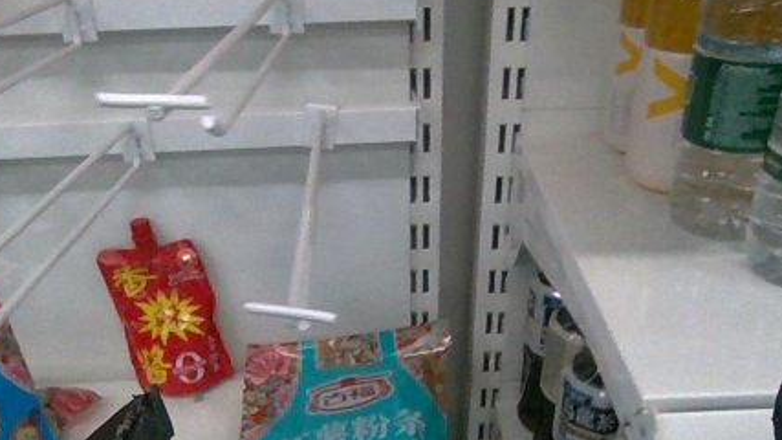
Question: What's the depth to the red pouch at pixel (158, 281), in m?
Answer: Approx. 0.664m

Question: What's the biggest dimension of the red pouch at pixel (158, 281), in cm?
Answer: Approx. 17.1cm

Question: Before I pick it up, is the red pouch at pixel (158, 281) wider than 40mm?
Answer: Yes

